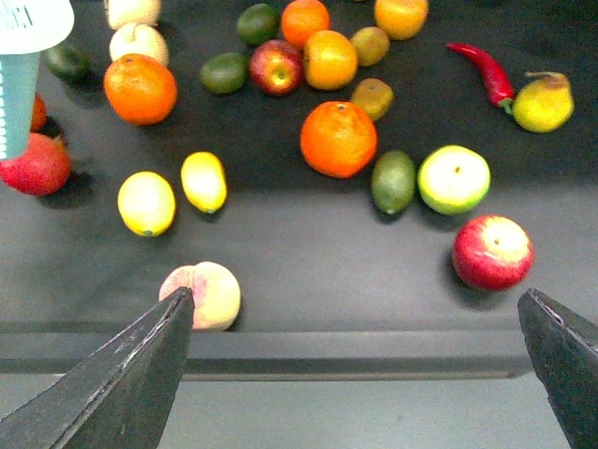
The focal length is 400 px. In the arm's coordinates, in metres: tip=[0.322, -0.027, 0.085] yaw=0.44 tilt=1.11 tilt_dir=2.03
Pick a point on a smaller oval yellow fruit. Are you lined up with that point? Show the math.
Smaller oval yellow fruit: at (203, 179)
Spot straight below the gripper: (335, 430)
Offset right in the image ≈ -0.163 m
Offset up in the image ≈ 0.273 m
Image right, in the arm's axes = (cos(yaw), sin(yaw)) = (cos(0.44), sin(0.44)) = (0.905, 0.426)
Image up, in the arm's axes = (-sin(yaw), cos(yaw)) = (-0.426, 0.905)
Move = offset right · image right + offset up · image up = -0.163 · (0.905, 0.426) + 0.273 · (-0.426, 0.905) = (-0.264, 0.178) m
New position = tip + move = (0.322, -0.027) + (-0.264, 0.178) = (0.058, 0.151) m
Length of the move = √((-0.264)² + 0.178²) = 0.318 m
Lined up (within 0.02 m)? 0.318 ≥ 0.02, so no
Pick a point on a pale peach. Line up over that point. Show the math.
Pale peach: at (201, 295)
Spot straight below the gripper: (335, 430)
Offset right in the image ≈ -0.138 m
Offset up in the image ≈ 0.118 m
Image right, in the arm's axes = (cos(yaw), sin(yaw)) = (cos(0.44), sin(0.44)) = (0.905, 0.426)
Image up, in the arm's axes = (-sin(yaw), cos(yaw)) = (-0.426, 0.905)
Move = offset right · image right + offset up · image up = -0.138 · (0.905, 0.426) + 0.118 · (-0.426, 0.905) = (-0.175, 0.048) m
New position = tip + move = (0.322, -0.027) + (-0.175, 0.048) = (0.147, 0.021) m
Length of the move = √((-0.175)² + 0.048²) = 0.181 m
Lined up before the move (within 0.02 m)? 0.181 ≥ 0.02, so no
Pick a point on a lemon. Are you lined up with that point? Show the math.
Lemon: at (146, 202)
Spot straight below the gripper: (335, 430)
Offset right in the image ≈ -0.225 m
Offset up in the image ≈ 0.234 m
Image right, in the arm's axes = (cos(yaw), sin(yaw)) = (cos(0.44), sin(0.44)) = (0.905, 0.426)
Image up, in the arm's axes = (-sin(yaw), cos(yaw)) = (-0.426, 0.905)
Move = offset right · image right + offset up · image up = -0.225 · (0.905, 0.426) + 0.234 · (-0.426, 0.905) = (-0.303, 0.116) m
New position = tip + move = (0.322, -0.027) + (-0.303, 0.116) = (0.019, 0.089) m
Length of the move = √((-0.303)² + 0.116²) = 0.324 m
Lined up (within 0.02 m)? 0.324 ≥ 0.02, so no
